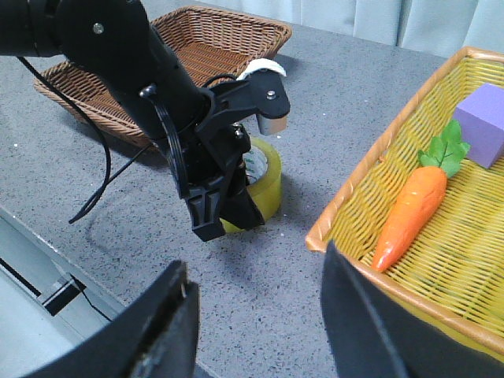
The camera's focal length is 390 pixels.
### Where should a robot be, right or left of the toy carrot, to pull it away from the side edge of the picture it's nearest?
left

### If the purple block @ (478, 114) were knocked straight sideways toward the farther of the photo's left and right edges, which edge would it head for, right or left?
left

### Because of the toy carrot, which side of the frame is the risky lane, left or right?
right

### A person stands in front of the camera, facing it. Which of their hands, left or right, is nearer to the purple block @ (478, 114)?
left

